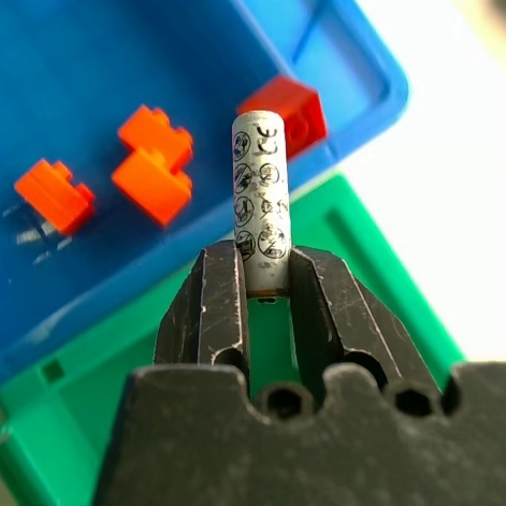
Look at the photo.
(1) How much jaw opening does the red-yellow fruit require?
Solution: no red-yellow fruit in view
(2) gripper aperture needed for the battery?
Solution: about 0.015 m
